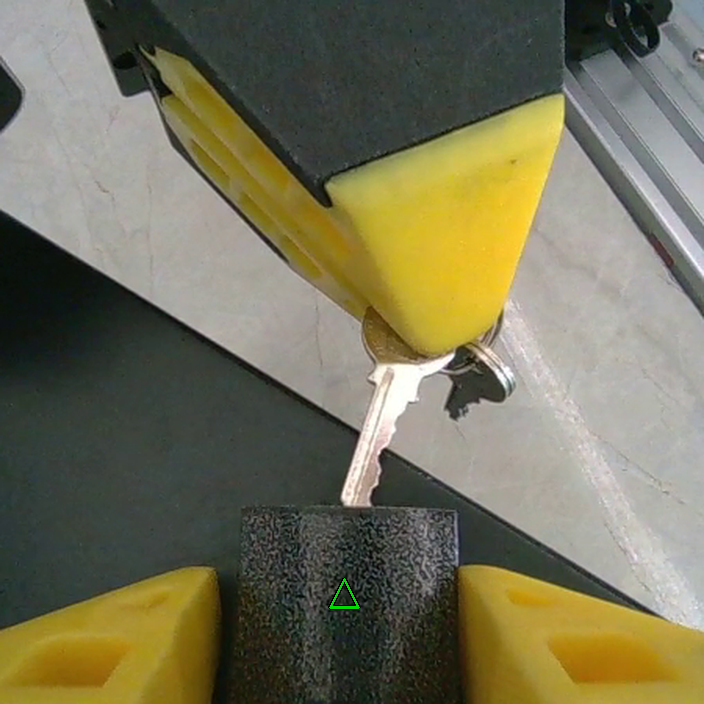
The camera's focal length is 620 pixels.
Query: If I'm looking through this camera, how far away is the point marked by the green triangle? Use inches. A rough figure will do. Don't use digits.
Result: three inches
